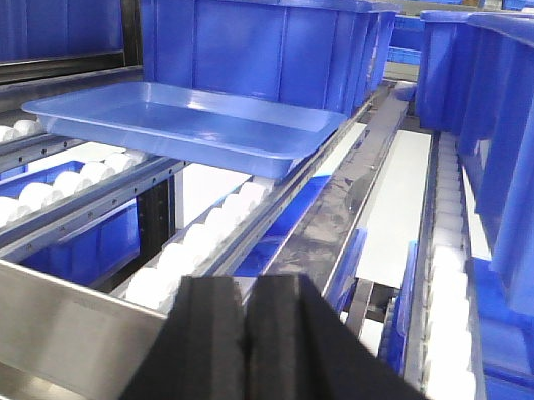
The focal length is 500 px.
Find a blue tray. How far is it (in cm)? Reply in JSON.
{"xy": [247, 134], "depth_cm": 63.1}
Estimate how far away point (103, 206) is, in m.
0.470
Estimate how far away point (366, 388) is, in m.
0.072
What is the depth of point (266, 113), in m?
0.685
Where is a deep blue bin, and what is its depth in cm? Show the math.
Location: (249, 42)
Endpoints: (143, 36), (359, 57)
Size in the image = √((359 − 143)² + (57 − 36)²) = 217 px
True size ≈ 32.4 cm
Distance from the camera = focal length × true size / size in the image = 500 × 32.4 / 217 = 74.7 cm
